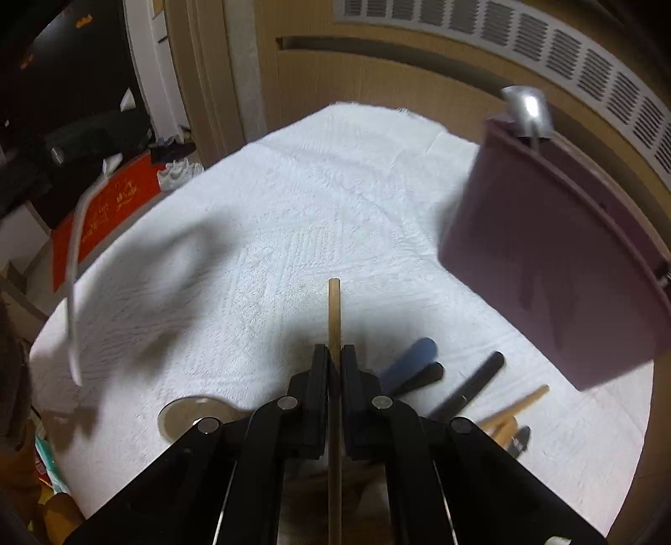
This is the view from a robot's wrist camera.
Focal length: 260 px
| the surface at <448, 320> to the surface at <396, 139> dist | 0.223 m |
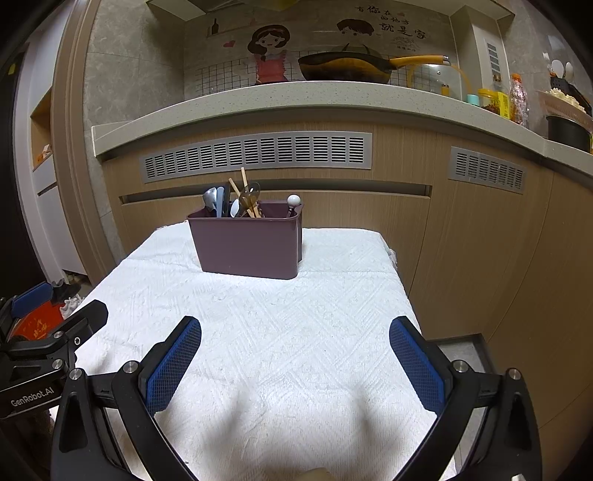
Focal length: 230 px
| the surface at <188, 215> to the surface at <329, 443> dist | 0.371 m |
